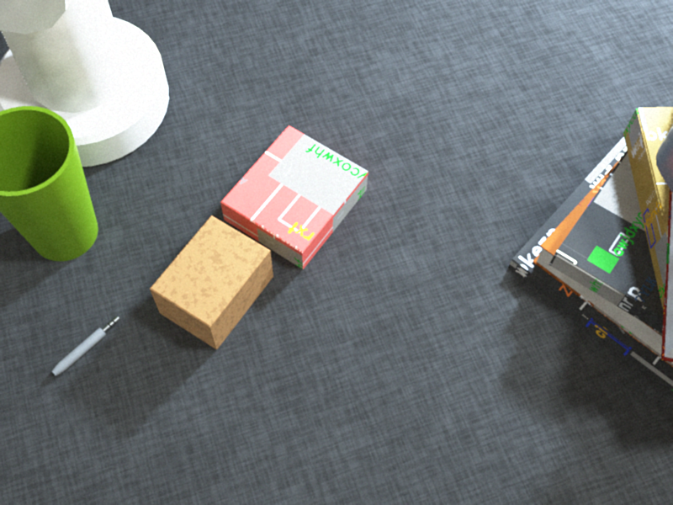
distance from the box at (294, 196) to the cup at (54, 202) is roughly 16.1 centimeters
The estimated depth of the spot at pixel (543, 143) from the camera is 63.7 centimeters.
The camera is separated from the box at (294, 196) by 58.0 centimeters.
